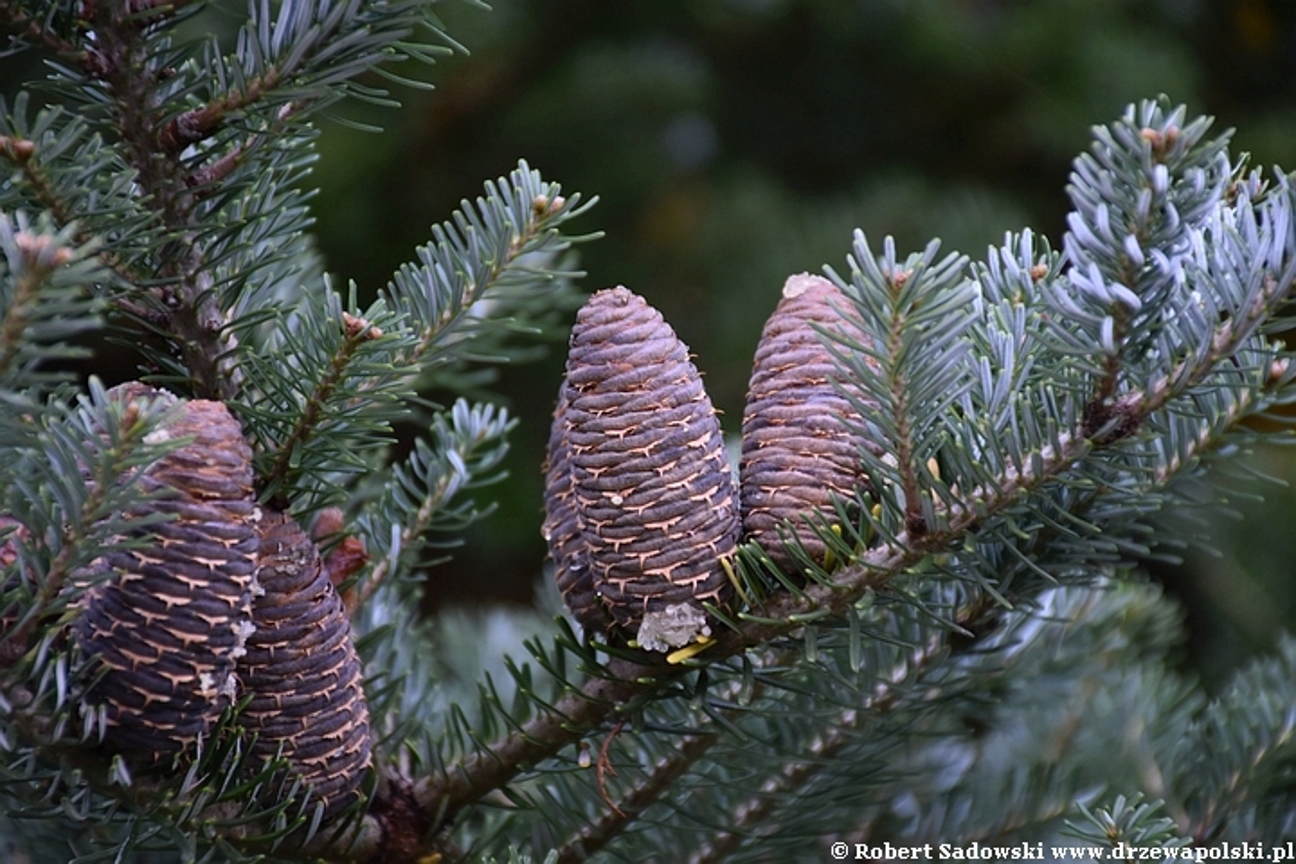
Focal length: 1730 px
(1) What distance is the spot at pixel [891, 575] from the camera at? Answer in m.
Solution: 0.349 m
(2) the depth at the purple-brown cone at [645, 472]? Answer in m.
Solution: 0.348 m
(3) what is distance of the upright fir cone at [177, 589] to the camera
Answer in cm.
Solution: 32.5 cm
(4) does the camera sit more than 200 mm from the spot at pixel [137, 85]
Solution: yes
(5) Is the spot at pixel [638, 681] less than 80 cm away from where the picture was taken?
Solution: yes
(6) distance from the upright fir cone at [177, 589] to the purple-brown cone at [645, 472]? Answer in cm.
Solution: 9.4 cm
